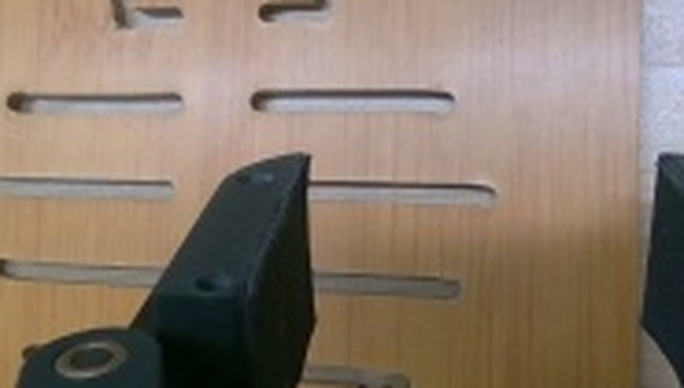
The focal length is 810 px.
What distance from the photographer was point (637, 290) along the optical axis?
0.122 meters

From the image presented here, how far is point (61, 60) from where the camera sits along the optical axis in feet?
0.498

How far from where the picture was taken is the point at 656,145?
0.402 feet

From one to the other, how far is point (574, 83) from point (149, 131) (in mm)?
74

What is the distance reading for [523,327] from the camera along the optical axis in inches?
4.99

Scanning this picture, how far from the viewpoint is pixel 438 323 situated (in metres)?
0.131

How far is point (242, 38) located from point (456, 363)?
0.066 metres

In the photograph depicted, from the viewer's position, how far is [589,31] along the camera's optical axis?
4.91 inches

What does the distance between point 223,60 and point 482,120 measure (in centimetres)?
4.7

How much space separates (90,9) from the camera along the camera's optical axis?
5.90 inches

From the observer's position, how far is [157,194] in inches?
5.83

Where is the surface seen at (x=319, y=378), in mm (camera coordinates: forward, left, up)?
(137, 3, -31)

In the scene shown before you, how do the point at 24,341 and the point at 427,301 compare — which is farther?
the point at 24,341

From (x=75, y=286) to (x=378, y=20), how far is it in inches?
2.85

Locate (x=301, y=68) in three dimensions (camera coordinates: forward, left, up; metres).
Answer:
(0.138, 0.007, 0.022)

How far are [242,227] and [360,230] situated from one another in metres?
0.054

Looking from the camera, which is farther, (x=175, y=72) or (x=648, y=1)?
(x=175, y=72)

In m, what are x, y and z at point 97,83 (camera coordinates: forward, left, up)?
(0.150, 0.044, 0.020)

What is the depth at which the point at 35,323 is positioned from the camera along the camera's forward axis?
152 millimetres
